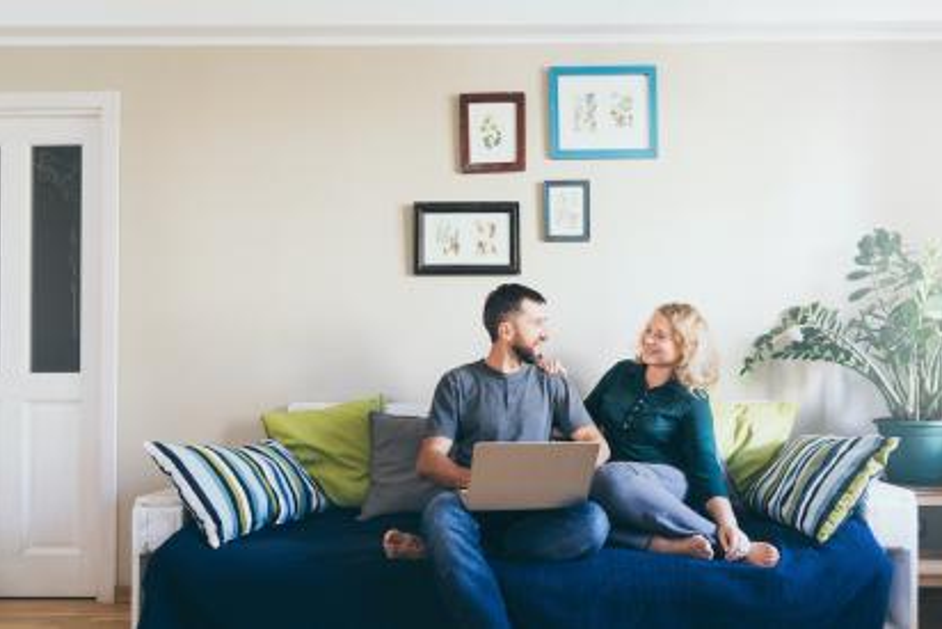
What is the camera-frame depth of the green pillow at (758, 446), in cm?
300.8
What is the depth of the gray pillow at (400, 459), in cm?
294.1
